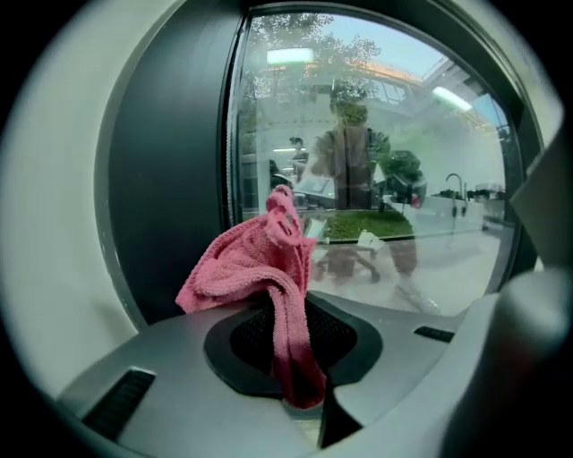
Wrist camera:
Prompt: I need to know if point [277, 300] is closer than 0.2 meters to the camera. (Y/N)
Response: Y.

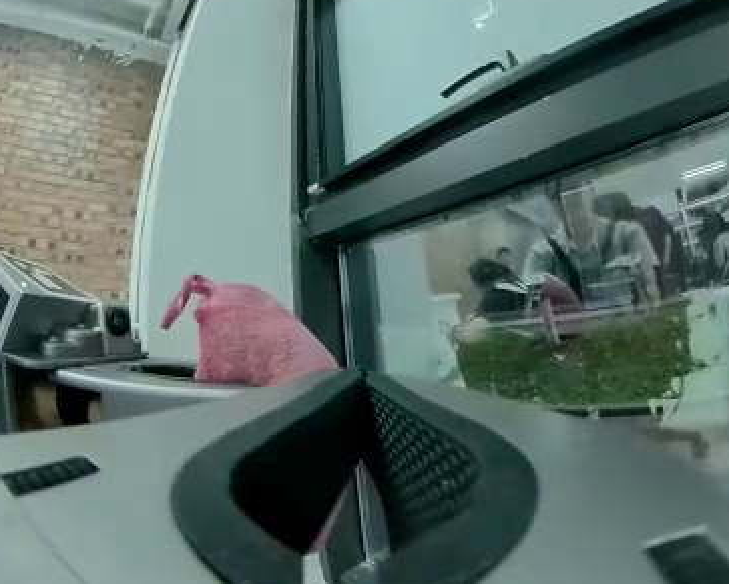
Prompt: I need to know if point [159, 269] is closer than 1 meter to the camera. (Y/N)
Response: Y.

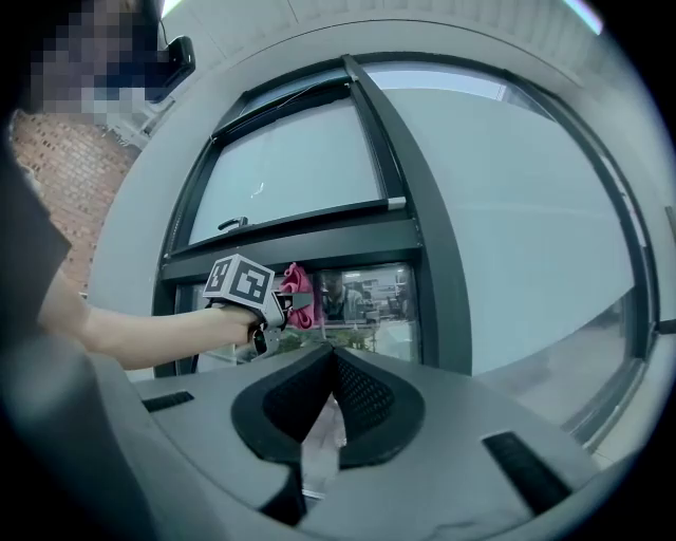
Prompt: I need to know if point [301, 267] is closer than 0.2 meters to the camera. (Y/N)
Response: N.

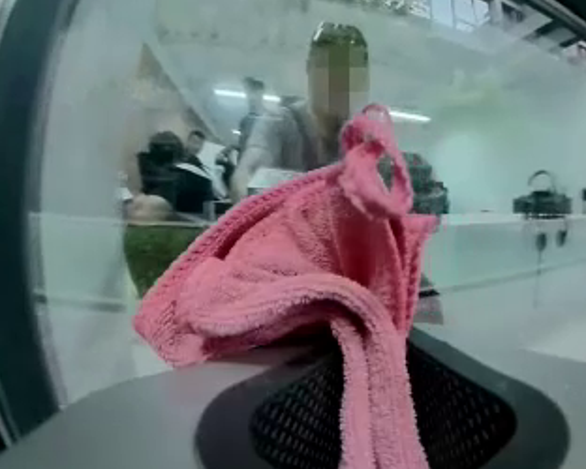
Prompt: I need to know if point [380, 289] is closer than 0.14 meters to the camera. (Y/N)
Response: Y.

